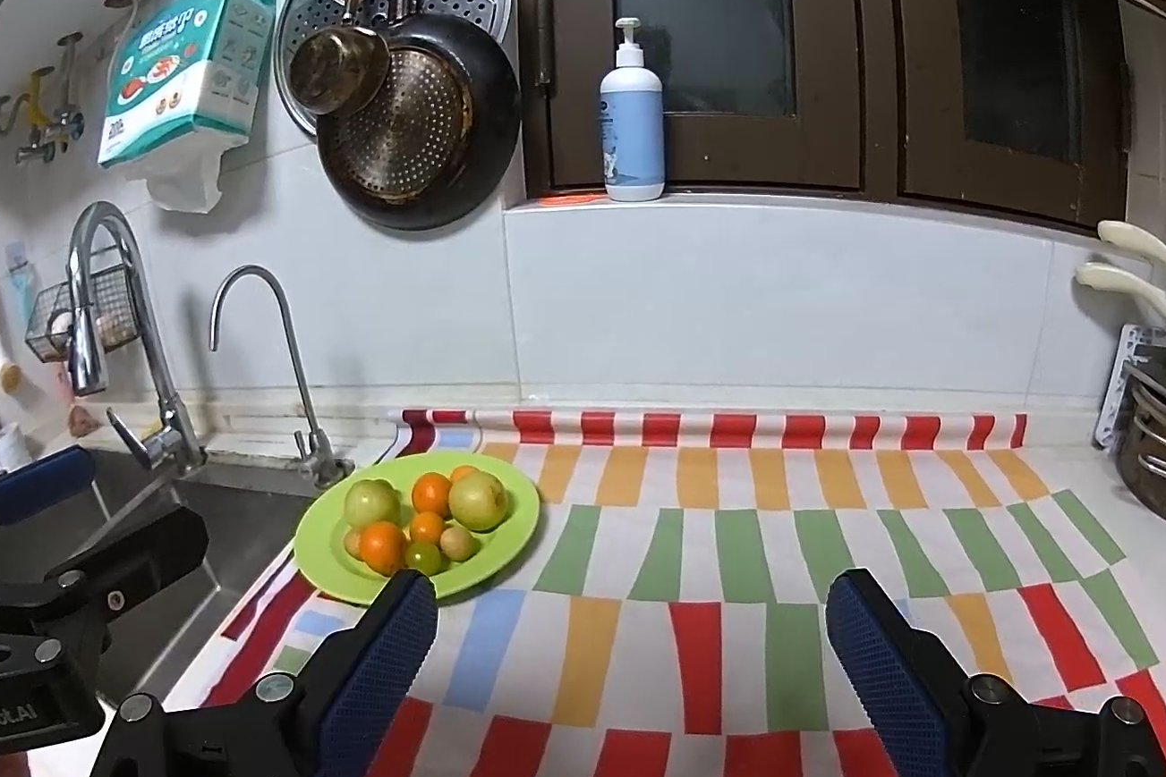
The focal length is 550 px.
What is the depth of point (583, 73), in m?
0.498
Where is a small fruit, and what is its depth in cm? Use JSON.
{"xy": [477, 502], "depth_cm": 42.6}
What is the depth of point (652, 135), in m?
0.474
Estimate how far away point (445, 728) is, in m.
0.274
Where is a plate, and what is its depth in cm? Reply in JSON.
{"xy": [322, 559], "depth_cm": 38.6}
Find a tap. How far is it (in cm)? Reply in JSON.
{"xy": [322, 466], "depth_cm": 54.2}
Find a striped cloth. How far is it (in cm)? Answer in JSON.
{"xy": [631, 756], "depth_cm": 26.2}
